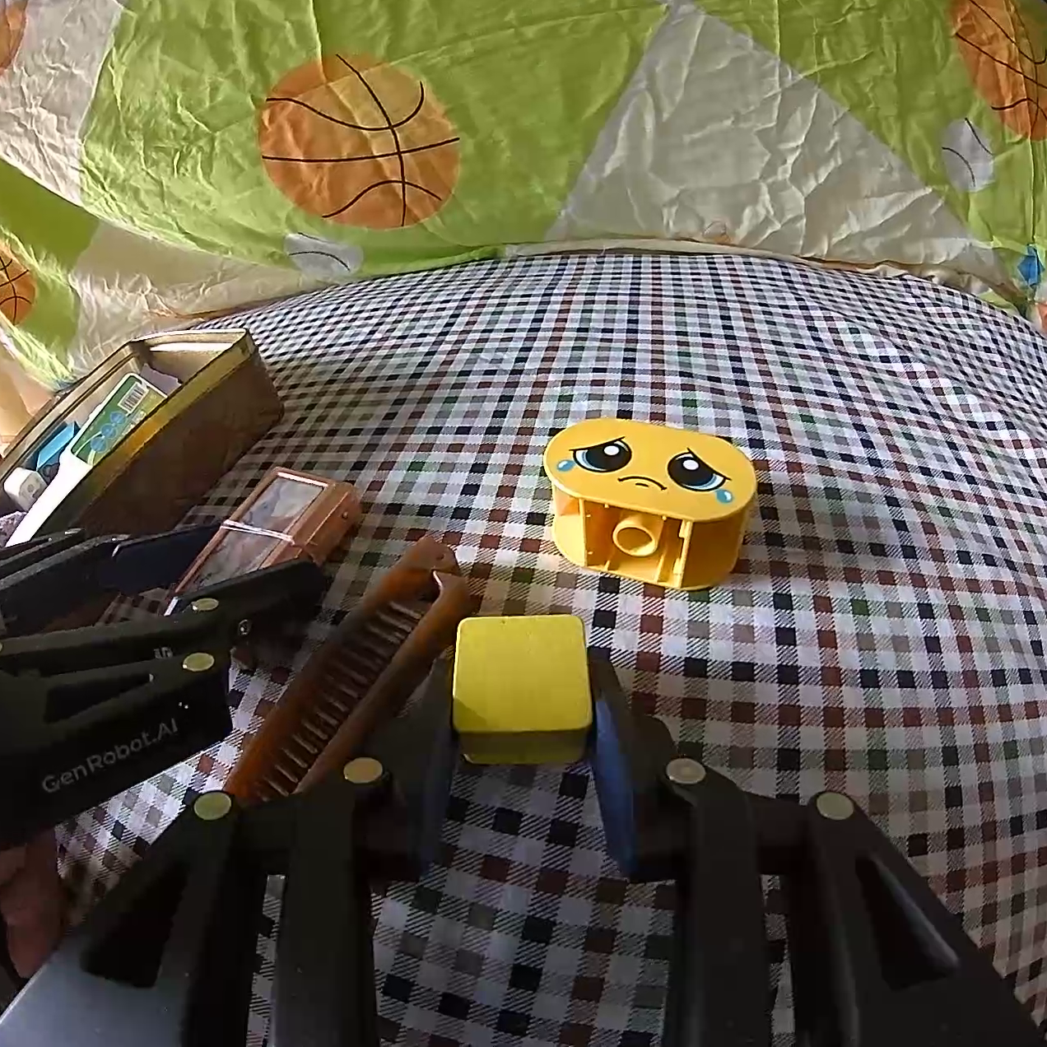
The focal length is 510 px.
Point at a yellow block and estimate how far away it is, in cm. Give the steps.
Pixel: (520, 684)
Endpoints: (452, 693), (590, 689)
Size in the image = √((590 - 452)² + (693 - 689)²) = 138 px
Real size ≈ 2.9 cm
Depth = focal length × real size / size in the image = 510 × 2.9 / 138 = 10.7 cm
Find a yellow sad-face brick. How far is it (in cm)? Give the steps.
Pixel: (649, 500)
Endpoints: (550, 483), (748, 524)
Size in the image = √((748 - 550)² + (524 - 483)²) = 202 px
Real size ≈ 5.6 cm
Depth = focal length × real size / size in the image = 510 × 5.6 / 202 = 14.1 cm
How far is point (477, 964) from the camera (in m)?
0.084
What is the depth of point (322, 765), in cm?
10.8
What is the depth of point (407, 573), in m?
0.146
